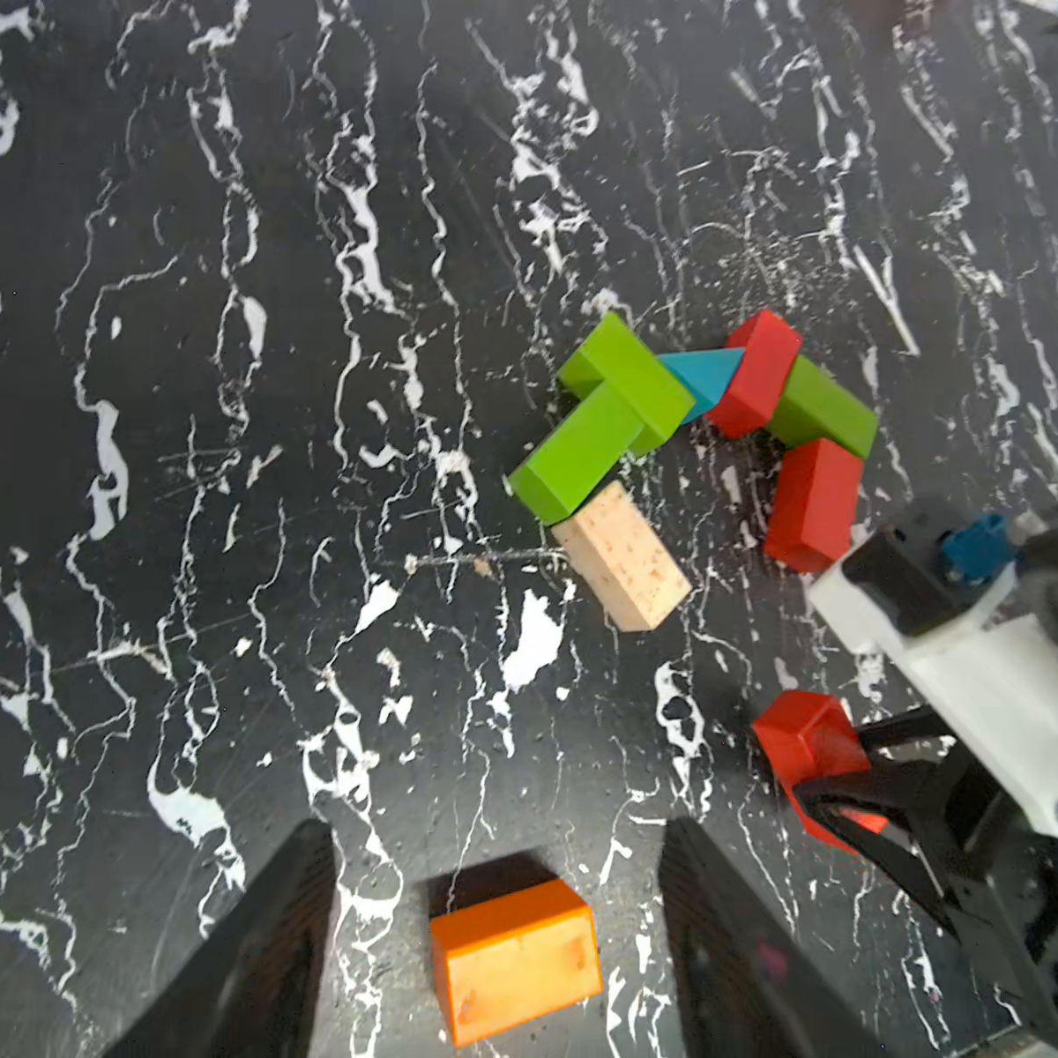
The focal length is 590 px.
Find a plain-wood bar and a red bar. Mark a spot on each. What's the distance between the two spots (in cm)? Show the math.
Plain-wood bar: pixel (622, 554), depth ≈ 26.3 cm
Red bar: pixel (758, 371), depth ≈ 30.8 cm
Gap across the image ≈ 11.8 cm
Depth gap = 30.8 − 26.3 = 4.5 cm
Total distance = √(gap across the image² + depth gap²) = √(11.8² + 4.5²) = 12.6 cm
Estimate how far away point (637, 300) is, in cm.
32.9
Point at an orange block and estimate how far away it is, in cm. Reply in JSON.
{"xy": [510, 959], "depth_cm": 21.4}
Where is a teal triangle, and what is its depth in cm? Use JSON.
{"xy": [704, 382], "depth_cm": 29.4}
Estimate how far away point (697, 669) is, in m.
0.30
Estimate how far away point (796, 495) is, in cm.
31.3
